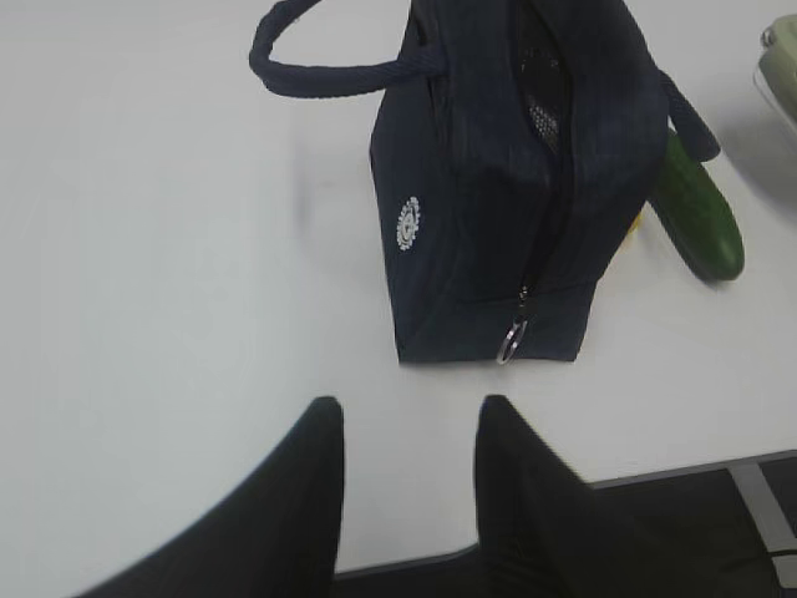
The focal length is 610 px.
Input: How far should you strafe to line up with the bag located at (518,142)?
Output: Roughly 2.1 in to the right.
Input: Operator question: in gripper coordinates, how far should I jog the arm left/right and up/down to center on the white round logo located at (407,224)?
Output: To line the gripper up with the white round logo located at (407,224) in its own frame, it should move 0.1 in to the right and 1.4 in down.
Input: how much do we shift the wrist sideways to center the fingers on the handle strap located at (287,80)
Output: Roughly 2.5 in to the left.
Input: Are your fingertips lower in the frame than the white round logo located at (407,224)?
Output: Yes.
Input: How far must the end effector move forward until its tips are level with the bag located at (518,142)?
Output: The bag located at (518,142): 7.7 in.
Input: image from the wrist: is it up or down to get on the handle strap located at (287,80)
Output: Up.
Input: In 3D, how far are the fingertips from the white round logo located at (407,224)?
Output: Around 11.0 in to the white round logo located at (407,224).
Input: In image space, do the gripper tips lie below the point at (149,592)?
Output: No.
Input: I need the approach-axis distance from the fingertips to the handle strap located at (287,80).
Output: Roughly 9.5 in.
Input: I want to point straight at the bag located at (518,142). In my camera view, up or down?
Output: Up, toward the bag located at (518,142).
